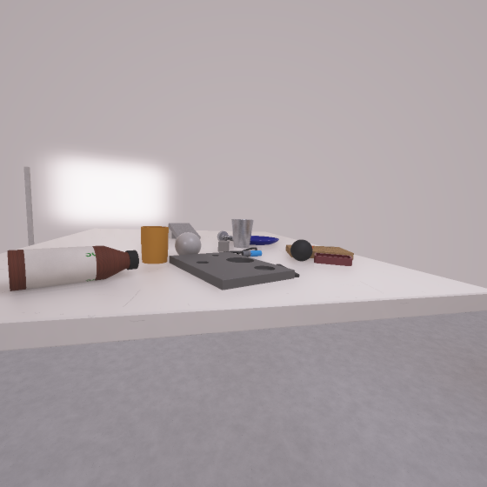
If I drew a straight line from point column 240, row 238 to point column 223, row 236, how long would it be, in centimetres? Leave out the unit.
12.3
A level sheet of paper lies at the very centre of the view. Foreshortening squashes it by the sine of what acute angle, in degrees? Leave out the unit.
7
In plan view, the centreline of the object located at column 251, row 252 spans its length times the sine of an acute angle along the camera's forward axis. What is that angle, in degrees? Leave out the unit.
26
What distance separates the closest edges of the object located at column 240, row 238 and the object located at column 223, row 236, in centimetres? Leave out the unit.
2.0
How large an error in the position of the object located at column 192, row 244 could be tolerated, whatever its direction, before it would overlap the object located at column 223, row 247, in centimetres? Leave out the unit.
9.1
